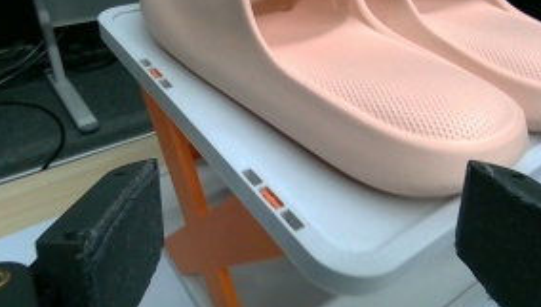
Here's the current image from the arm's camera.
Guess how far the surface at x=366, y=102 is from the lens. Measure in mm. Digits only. 163
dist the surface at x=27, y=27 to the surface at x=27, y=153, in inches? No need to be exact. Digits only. 34
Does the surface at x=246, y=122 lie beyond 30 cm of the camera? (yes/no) no
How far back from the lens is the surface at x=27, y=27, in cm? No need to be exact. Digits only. 195
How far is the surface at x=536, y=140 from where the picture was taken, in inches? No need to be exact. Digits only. 8
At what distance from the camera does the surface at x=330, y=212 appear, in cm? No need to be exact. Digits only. 16
